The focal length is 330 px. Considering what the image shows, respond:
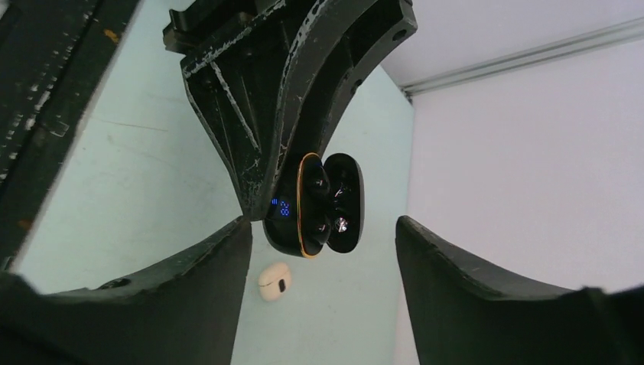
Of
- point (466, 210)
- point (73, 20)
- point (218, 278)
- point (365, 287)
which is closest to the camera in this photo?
point (218, 278)

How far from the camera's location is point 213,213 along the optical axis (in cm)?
41.3

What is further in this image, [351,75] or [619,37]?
[619,37]

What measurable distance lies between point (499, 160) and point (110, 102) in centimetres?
77.1

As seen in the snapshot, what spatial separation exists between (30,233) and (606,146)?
35.62 inches

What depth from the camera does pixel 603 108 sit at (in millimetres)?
677

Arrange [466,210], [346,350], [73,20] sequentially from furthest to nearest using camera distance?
[466,210] > [346,350] > [73,20]

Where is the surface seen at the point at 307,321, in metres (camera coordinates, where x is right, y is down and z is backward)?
(-0.023, 0.224, -0.531)

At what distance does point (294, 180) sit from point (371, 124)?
615 mm

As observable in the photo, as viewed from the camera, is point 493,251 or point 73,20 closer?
point 73,20

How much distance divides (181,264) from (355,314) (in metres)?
0.60

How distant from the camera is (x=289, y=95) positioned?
0.460ft

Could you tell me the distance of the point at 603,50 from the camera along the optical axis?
2.358 ft

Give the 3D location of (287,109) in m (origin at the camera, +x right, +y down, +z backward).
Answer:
(-0.015, -0.032, -0.144)

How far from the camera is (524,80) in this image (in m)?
0.81

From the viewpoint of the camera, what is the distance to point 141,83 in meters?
0.36

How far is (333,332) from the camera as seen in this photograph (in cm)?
57.9

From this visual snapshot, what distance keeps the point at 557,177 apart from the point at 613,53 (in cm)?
30.4

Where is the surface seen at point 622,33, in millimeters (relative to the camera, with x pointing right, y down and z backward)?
(641, -318, -692)

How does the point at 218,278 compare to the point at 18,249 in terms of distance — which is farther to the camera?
the point at 18,249

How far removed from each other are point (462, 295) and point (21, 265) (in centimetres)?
34.2

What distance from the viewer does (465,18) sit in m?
0.75

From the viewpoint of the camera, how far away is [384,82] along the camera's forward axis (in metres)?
0.82
